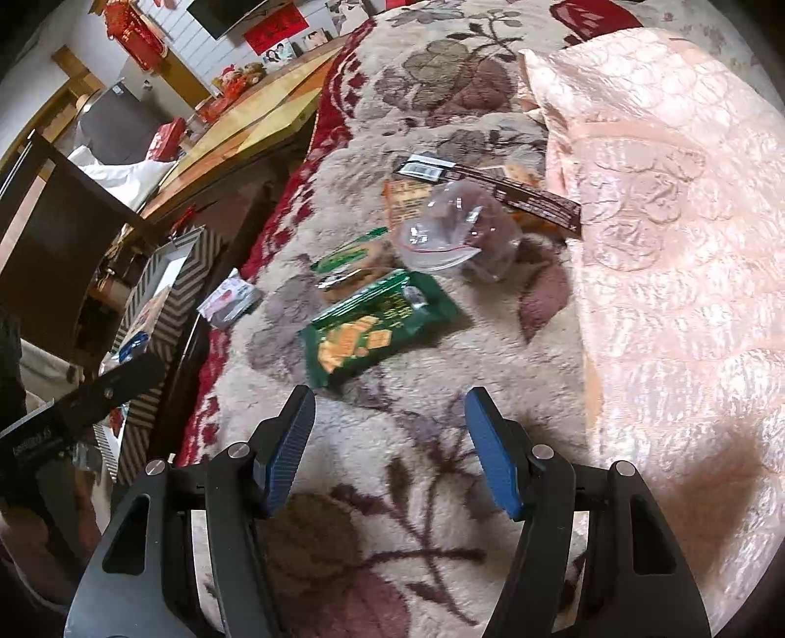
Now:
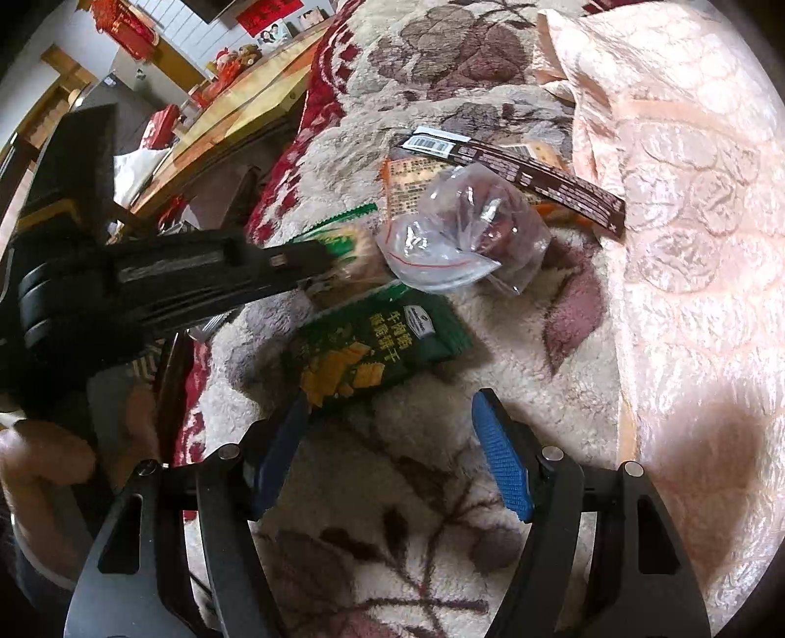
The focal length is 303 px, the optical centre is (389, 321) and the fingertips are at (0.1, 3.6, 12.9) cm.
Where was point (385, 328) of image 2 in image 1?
[389, 303]
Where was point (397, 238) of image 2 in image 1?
[403, 235]
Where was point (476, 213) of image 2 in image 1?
[463, 217]
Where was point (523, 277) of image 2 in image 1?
[501, 266]
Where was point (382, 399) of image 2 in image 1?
[388, 362]
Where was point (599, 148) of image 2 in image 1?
[567, 164]
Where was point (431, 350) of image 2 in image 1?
[429, 317]
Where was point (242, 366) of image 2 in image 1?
[263, 347]
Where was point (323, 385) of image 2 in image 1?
[340, 351]
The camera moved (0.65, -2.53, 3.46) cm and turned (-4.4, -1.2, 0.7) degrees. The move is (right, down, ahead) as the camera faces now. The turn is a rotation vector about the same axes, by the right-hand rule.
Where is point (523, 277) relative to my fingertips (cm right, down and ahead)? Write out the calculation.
In image 1: (501, 266)
Lens distortion: small
Without the rotation = (501, 266) rotated by (4.4, 1.2, -0.7) degrees = (509, 240)
Shift in y = 240 - 277 = -37 px
Pixels from centre = 240 - 321 = -81 px
Depth = (focal length * move down - pixels from centre * move ahead) / shift = (303 * (-2.53) - (-81) * 3.46) / (-37) = (-766.59 - (-280.26)) / (-37) = -486.33 / (-37) = 13.1 cm
Right of the camera: about 6.4 cm
Down from the camera: about -2.1 cm
Offset = (right, down, depth) - fingertips = (6.4, -2.1, 13.1) - (0.1, 3.6, 12.9) = (6.3, -5.7, 0.2) cm
Would closing now pinch that exact spot? no
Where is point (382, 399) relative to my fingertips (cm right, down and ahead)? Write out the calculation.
In image 1: (388, 362)
Lens distortion: small
Without the rotation = (388, 362) rotated by (4.4, 1.2, -0.7) degrees = (395, 338)
Shift in y = 338 - 399 = -61 px
Pixels from centre = 338 - 321 = 17 px
Depth = (focal length * move down - pixels from centre * move ahead) / shift = (303 * (-2.53) - 17 * 3.46) / (-61) = (-766.59 - 58.82) / (-61) = -825.41 / (-61) = 13.5 cm
Right of the camera = (x - centre x) * depth / focal length = (382 - 389) * 13.5 / 303 = -0.3 cm
Down from the camera = (y - centre y) * depth / focal length = (399 - 321) * 13.5 / 303 = 3.5 cm
Offset = (right, down, depth) - fingertips = (-0.3, 3.5, 13.5) - (0.1, 3.6, 12.9) = (-0.4, -0.1, 0.6) cm
Would closing now pinch that exact spot? maybe
